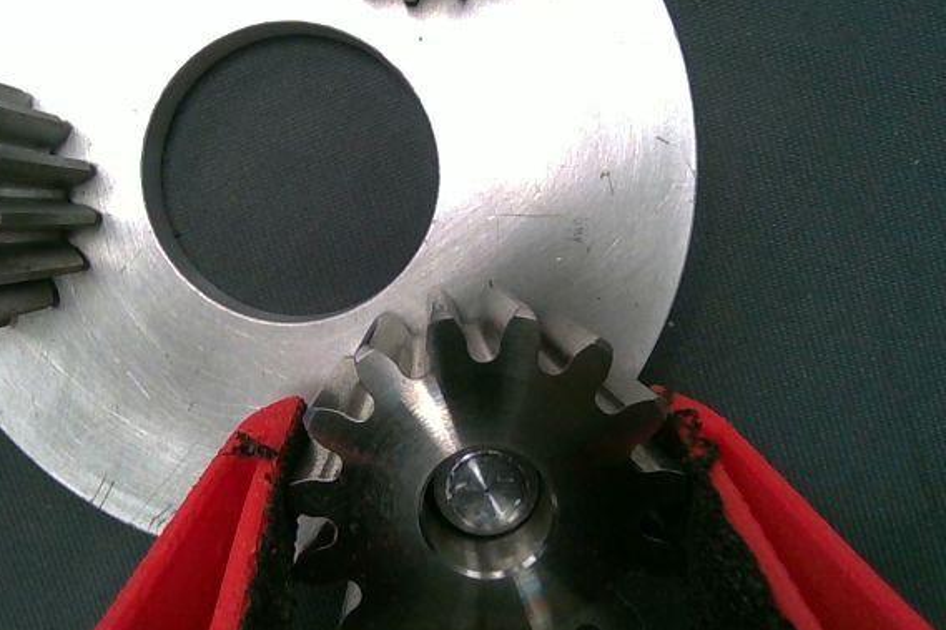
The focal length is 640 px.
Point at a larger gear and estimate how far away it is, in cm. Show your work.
Pixel: (486, 477)
Opposite edges: (305, 472), (680, 472)
Span in pixels = 680 - 305 = 375 px
Actual span ≈ 4.6 cm
Distance from the camera = focal length · actual span / span in pixels = 640 · 4.6 / 375 = 7.9 cm
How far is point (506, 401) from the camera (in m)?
0.08
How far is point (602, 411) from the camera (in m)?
0.08
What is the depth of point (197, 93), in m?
0.11
